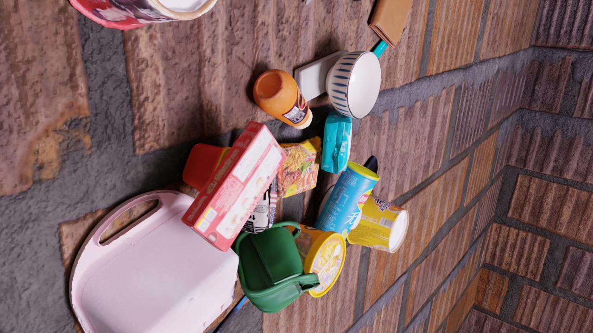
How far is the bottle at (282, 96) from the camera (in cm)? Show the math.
Opposite edges: (254, 84), (312, 116)
Real span ≈ 10.6 cm
Span in pixels = √((312 − 254)² + (116 − 84)²) = 66 px
Focal length ≈ 430 px
Distance from the camera = focal length × real span ÷ span in pixels = 430 × 10.6 ÷ 66 = 69.1 cm
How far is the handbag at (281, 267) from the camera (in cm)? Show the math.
Opposite edges: (245, 232), (272, 313)
Real span ≈ 13.7 cm
Span in pixels = √((272 − 245)² + (313 − 232)²) = 85 px
Distance from the camera = focal length × real span ÷ span in pixels = 430 × 13.7 ÷ 85 = 69.3 cm
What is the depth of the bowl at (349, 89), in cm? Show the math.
Opposite edges: (355, 51), (355, 118)
Real span ≈ 11.9 cm
Span in pixels = 118 − 51 = 67 px
Distance from the camera = focal length × real span ÷ span in pixels = 430 × 11.9 ÷ 67 = 76.4 cm
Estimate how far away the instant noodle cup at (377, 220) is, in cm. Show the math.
Opposite edges: (390, 202), (371, 248)
Real span ≈ 11.9 cm
Span in pixels = √((390 − 371)² + (248 − 202)²) = 50 px
Distance from the camera = focal length × real span ÷ span in pixels = 430 × 11.9 ÷ 50 = 102.3 cm
